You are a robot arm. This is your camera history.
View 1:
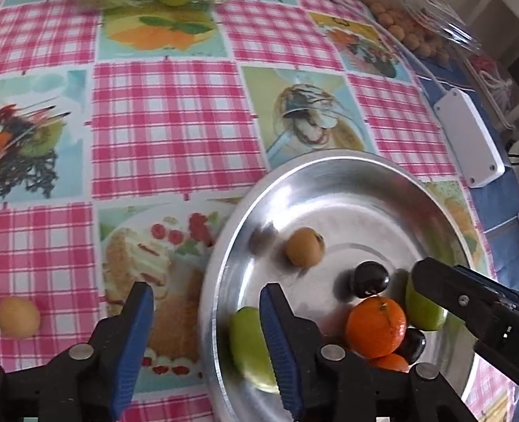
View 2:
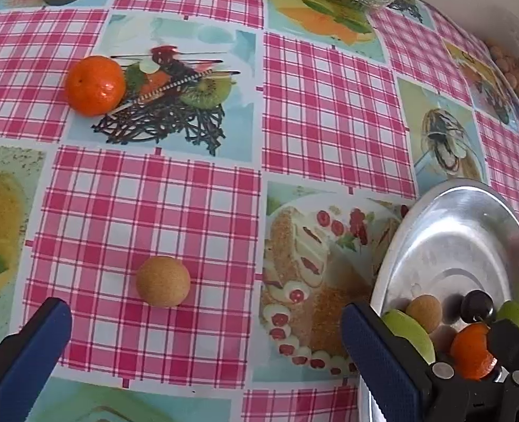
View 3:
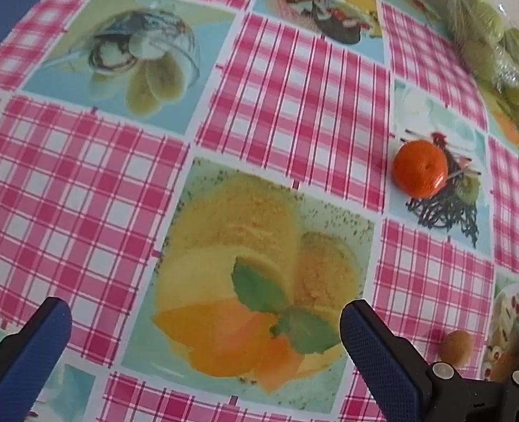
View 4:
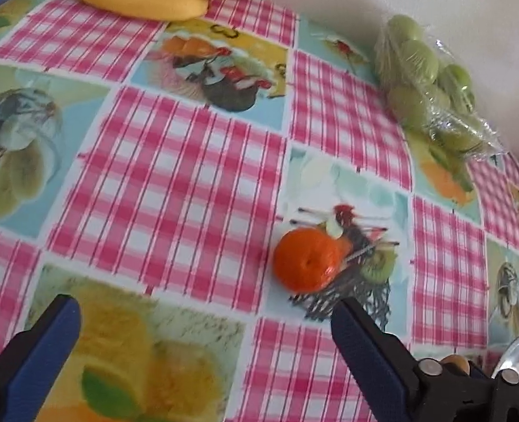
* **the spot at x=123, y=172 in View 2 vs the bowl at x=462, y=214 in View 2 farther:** the bowl at x=462, y=214 in View 2
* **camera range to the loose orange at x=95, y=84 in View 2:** 152 millimetres
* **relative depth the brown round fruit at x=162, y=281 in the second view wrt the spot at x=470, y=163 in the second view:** -125 millimetres
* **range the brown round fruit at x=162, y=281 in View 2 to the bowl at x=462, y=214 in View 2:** 224 millimetres
